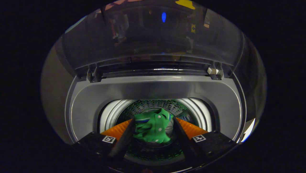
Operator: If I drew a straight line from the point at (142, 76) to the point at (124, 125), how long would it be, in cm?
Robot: Best guess: 10.0 cm.
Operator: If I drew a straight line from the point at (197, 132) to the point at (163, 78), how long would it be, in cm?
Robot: Best guess: 10.3 cm.
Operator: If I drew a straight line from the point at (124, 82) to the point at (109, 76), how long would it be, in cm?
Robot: Best guess: 3.6 cm.
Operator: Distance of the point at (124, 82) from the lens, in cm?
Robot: 10.6 cm from the camera.
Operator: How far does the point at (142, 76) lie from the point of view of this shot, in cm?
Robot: Its depth is about 11.1 cm.
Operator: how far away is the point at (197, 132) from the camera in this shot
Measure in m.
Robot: Maybe 0.083 m.
